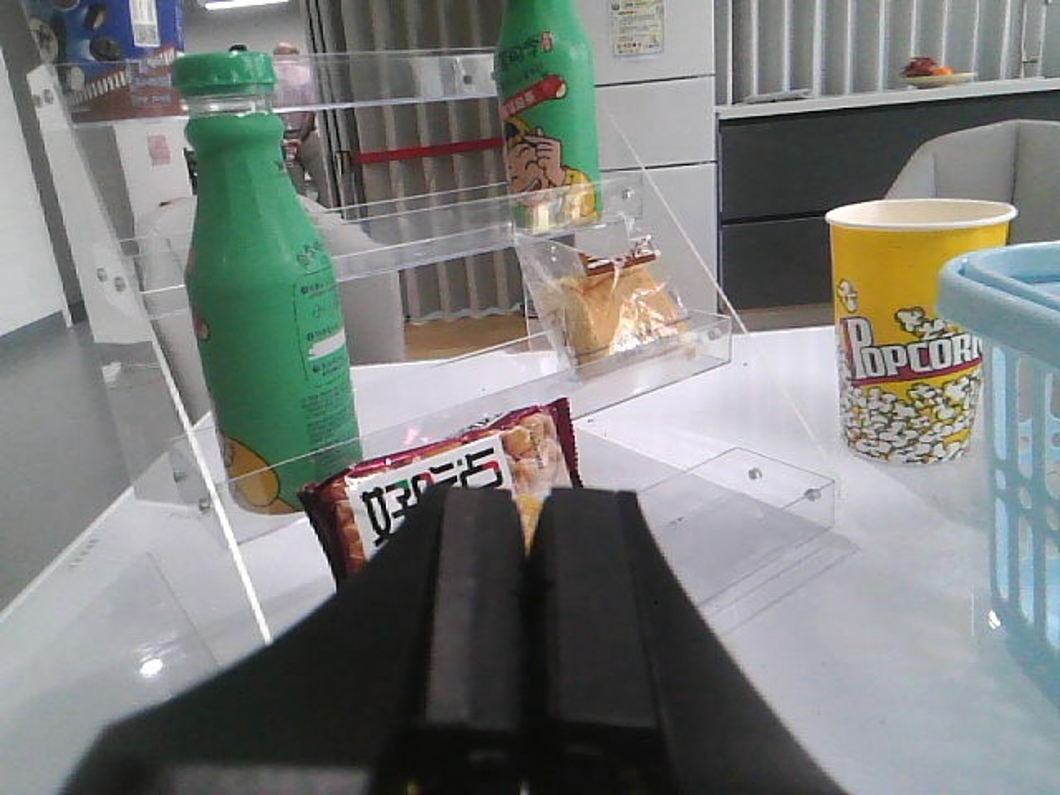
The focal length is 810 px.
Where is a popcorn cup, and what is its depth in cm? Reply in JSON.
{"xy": [911, 365], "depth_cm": 56.1}
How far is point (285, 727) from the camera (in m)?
0.06
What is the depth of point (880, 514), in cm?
53.1
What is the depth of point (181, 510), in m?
0.63
